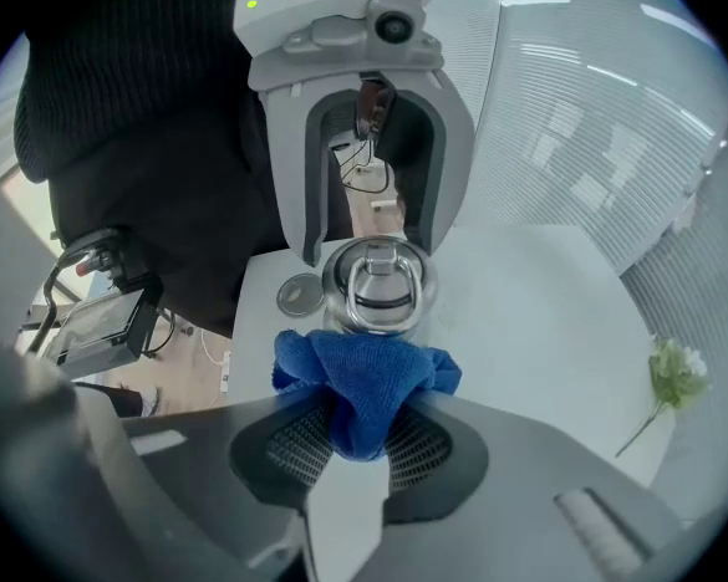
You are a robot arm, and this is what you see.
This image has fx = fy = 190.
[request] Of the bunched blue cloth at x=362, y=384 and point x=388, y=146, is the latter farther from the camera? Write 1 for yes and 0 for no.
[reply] 1
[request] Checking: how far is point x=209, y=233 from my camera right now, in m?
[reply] 0.191
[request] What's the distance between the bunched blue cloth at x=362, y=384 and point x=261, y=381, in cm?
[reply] 15.0
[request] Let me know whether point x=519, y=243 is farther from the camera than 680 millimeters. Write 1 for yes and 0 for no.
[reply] 0
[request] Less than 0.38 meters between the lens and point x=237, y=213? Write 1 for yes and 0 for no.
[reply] 1
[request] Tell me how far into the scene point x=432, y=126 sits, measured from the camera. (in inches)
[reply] 2.9
